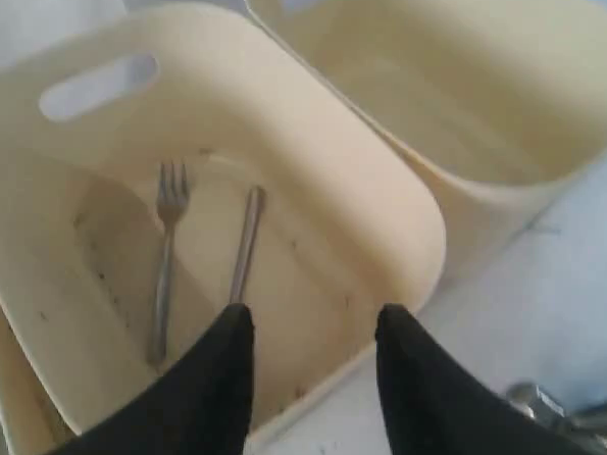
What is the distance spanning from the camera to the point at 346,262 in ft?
1.189

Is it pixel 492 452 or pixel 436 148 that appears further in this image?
pixel 436 148

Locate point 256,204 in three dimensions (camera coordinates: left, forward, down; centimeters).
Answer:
(3.7, 39.5, -1.8)

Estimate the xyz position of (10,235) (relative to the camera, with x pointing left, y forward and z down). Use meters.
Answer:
(0.143, 0.250, 0.004)

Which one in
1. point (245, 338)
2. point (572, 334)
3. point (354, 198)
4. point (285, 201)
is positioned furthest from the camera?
point (285, 201)

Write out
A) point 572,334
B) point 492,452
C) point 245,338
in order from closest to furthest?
point 492,452, point 245,338, point 572,334

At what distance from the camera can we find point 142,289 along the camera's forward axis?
0.359 metres

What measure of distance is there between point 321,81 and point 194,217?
0.168m

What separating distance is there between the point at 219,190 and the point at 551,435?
0.352 m

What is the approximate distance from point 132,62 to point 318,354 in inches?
8.97

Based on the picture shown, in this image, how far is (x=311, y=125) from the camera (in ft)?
0.979

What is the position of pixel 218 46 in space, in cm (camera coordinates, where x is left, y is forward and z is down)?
(5.4, 31.6, -11.5)

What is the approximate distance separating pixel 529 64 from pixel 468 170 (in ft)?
0.301

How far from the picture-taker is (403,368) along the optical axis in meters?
0.096

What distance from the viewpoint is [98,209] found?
15.03 inches

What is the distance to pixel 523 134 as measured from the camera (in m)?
0.411

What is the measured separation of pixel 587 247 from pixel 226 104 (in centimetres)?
28.6

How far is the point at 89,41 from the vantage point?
0.290 metres

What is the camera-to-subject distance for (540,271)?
366 mm

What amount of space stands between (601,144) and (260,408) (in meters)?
0.295

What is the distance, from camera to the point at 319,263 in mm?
369

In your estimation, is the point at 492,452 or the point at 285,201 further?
the point at 285,201

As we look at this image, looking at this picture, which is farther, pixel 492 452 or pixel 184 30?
pixel 184 30
